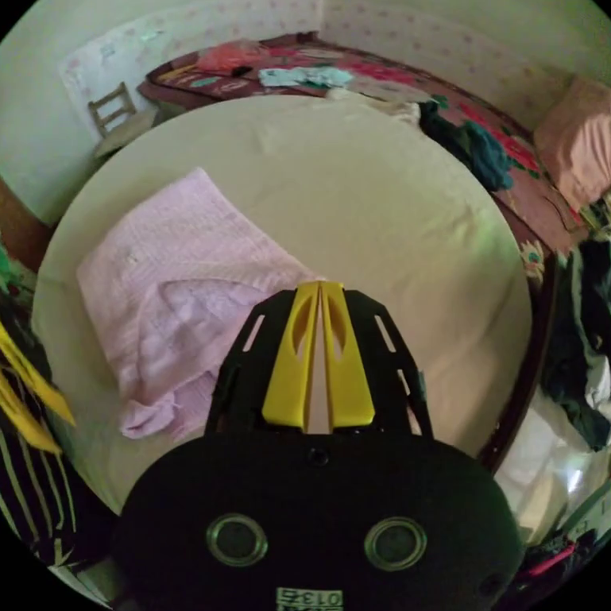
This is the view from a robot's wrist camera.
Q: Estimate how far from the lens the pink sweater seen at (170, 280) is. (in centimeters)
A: 26.0 centimeters
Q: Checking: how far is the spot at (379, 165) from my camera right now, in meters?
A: 0.353 meters
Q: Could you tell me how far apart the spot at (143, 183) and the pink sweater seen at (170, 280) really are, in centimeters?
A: 27.2 centimeters
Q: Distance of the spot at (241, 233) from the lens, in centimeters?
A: 28.7 centimeters
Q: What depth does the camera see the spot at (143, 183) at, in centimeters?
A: 34.0 centimeters
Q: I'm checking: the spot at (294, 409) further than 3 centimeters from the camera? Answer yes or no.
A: yes
